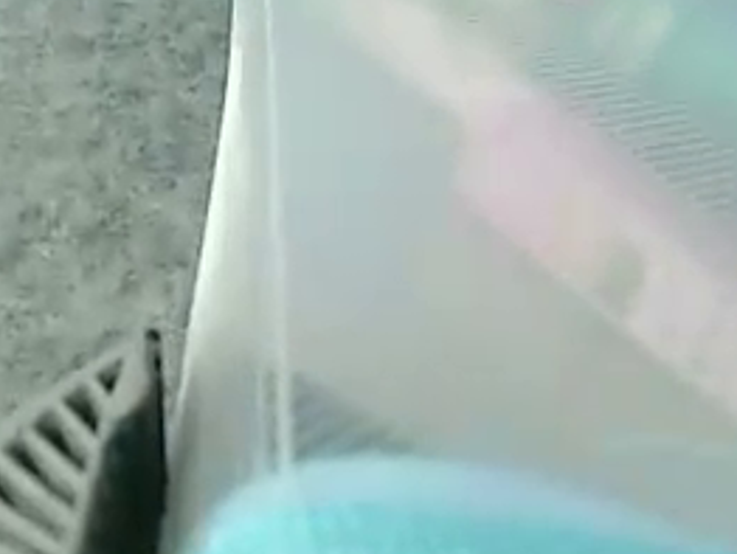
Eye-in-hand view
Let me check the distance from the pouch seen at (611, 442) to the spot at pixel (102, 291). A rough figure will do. 9 cm
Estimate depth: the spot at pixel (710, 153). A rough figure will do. 22 cm
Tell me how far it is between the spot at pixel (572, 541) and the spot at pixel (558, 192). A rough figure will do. 11 cm
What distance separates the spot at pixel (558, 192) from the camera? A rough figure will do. 20 cm
